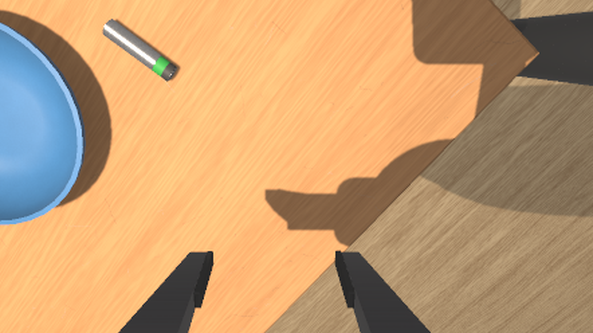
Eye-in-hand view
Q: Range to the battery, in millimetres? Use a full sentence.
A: The battery appears at a camera distance of 242 millimetres.
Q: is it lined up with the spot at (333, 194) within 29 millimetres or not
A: no
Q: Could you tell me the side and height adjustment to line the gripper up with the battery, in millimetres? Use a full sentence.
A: The horizontal and vertical correction to target the battery is 78 millimetres to the left and 83 millimetres up.
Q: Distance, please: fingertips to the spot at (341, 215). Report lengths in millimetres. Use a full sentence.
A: The distance separating the spot at (341, 215) from the fingertips is 125 millimetres.
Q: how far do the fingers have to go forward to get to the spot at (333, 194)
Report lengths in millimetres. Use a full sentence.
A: The gripper's remaining advance to be level with the spot at (333, 194) is 113 millimetres.
